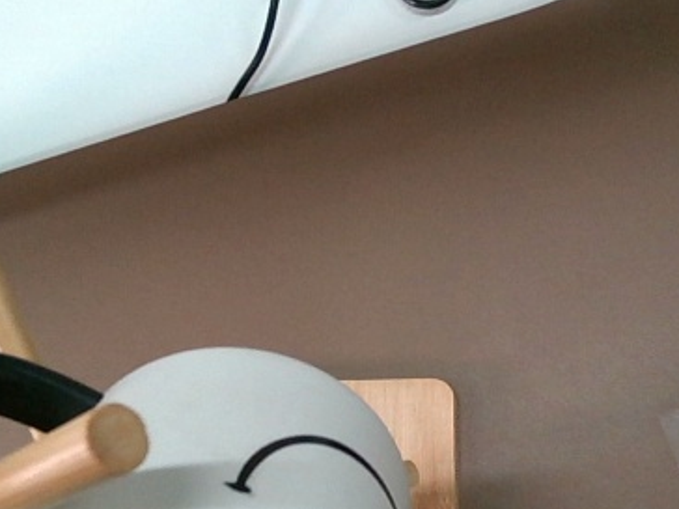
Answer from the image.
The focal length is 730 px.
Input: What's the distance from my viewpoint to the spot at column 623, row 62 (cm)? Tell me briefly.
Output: Somewhere near 44.6 cm.
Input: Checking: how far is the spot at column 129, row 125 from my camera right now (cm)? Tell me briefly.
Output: About 55.2 cm.
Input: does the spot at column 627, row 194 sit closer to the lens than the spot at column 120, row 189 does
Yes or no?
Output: yes
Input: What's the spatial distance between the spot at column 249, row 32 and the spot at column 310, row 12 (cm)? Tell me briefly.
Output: Close to 4.8 cm.
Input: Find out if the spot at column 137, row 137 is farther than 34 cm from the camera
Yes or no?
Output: yes
